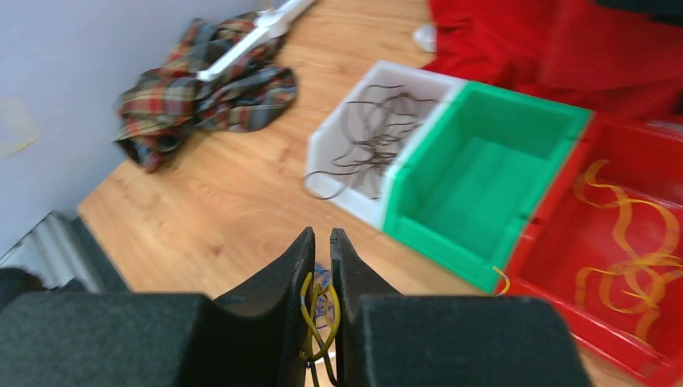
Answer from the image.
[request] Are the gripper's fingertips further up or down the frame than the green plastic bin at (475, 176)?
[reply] Down.
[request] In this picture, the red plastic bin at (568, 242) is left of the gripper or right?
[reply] Right.
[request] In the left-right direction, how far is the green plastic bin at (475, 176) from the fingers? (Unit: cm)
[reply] 16.1 cm right.
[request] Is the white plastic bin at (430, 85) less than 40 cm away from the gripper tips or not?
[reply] Yes.
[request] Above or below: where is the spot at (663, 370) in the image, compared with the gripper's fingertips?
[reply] Below.
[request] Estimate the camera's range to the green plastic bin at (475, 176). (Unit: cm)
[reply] 39.3 cm.
